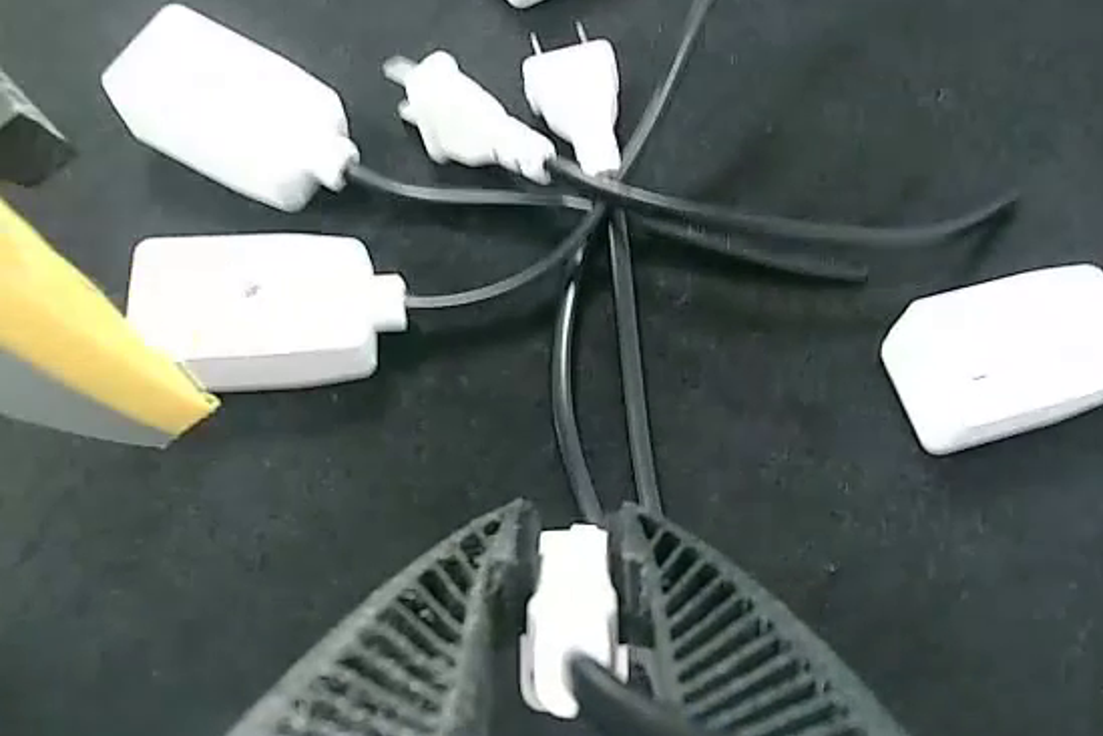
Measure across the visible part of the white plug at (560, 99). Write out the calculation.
Physical span ≈ 2.2 cm
Edge pixels: (529, 101), (618, 98)
Apparent span = √((618 - 529)² + (101 - 98)²) = 89 px
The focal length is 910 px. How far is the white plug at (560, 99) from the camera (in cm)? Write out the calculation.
Distance from the camera = focal length × physical span / apparent span = 910 × 2.2 / 89 = 22.5 cm
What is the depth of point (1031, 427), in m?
0.198
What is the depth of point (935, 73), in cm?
24.0
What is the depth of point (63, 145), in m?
0.174
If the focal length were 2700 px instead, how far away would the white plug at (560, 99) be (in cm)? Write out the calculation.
Distance from the camera = focal length × physical span / apparent span = 2700 × 2.2 / 89 = 66.7 cm
